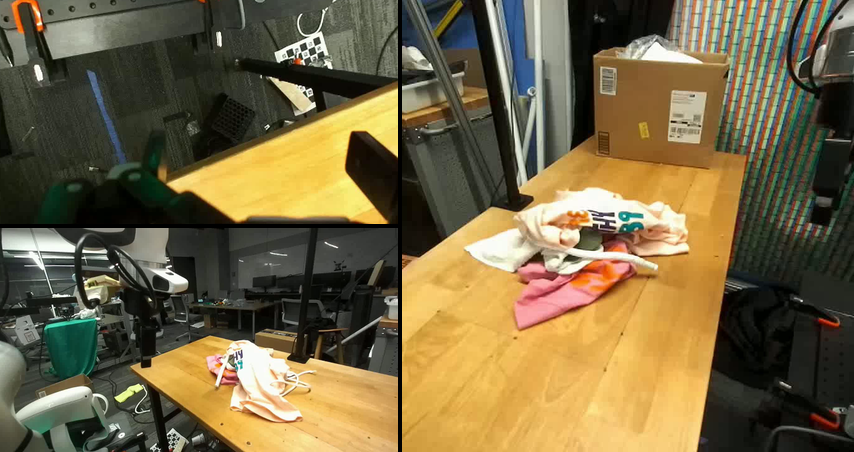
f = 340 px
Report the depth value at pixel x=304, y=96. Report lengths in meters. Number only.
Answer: 1.45
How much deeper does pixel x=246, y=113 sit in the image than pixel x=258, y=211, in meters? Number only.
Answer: 0.97
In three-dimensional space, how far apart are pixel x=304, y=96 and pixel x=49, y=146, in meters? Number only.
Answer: 1.05
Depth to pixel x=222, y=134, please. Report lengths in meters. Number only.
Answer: 1.40
